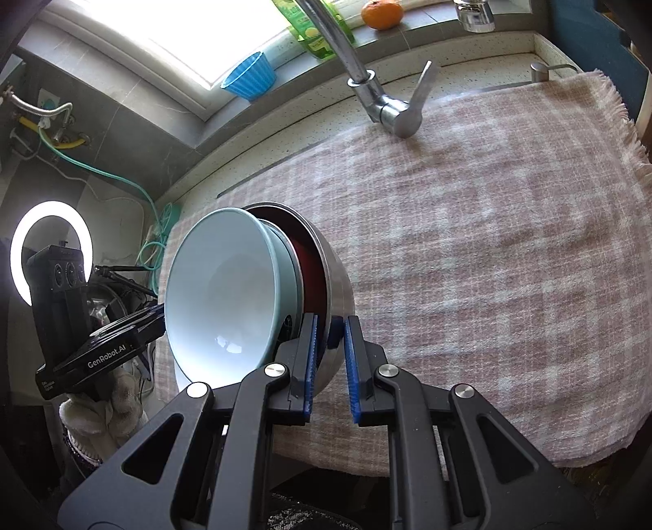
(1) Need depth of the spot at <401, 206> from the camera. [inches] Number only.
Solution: 10.1
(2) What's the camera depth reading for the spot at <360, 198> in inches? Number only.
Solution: 11.3
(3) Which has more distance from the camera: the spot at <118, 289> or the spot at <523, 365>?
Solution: spot at <118, 289>
